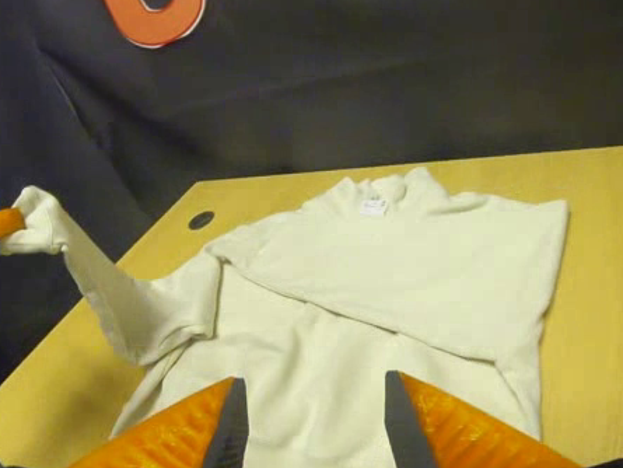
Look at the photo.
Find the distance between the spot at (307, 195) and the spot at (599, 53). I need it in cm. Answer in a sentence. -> distance from the spot at (307, 195) to the spot at (599, 53) is roughly 53 centimetres
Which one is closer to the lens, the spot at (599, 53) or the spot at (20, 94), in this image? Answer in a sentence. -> In this photo, of the spot at (599, 53) and the spot at (20, 94), the one closer to the camera is the spot at (599, 53).
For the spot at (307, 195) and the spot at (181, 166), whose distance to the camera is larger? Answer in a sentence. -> Of the spot at (307, 195) and the spot at (181, 166), the one farther from the camera is the spot at (181, 166).
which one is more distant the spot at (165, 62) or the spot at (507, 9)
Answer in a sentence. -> Of the spot at (165, 62) and the spot at (507, 9), the one sitting further away is the spot at (165, 62).
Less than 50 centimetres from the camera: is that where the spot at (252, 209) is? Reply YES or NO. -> NO
